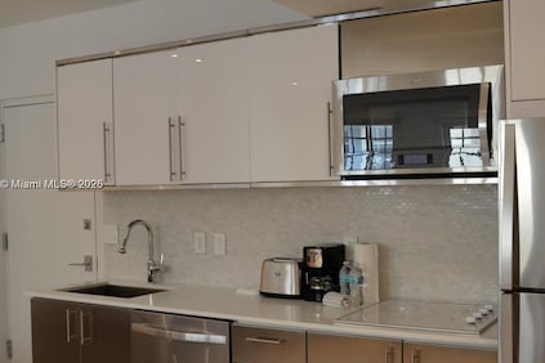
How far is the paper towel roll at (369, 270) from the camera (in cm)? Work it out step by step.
Endpoints: (362, 242), (364, 304)
True size: about 30.7 cm
Size in the image = sqrt((364 - 362)^2 + (304 - 242)^2) = 62 px
Focal length: about 630 px
Depth = focal length * true size / size in the image = 630 * 30.7 / 62 = 312.0 cm
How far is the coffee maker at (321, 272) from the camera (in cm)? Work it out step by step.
Endpoints: (320, 243), (320, 301)
True size: about 28.9 cm
Size in the image = 301 - 243 = 58 px
Depth = focal length * true size / size in the image = 630 * 28.9 / 58 = 313.9 cm
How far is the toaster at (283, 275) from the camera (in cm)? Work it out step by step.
Endpoints: (259, 277), (302, 277)
True size: about 21.9 cm
Size in the image = 302 - 259 = 43 px
Depth = focal length * true size / size in the image = 630 * 21.9 / 43 = 320.9 cm
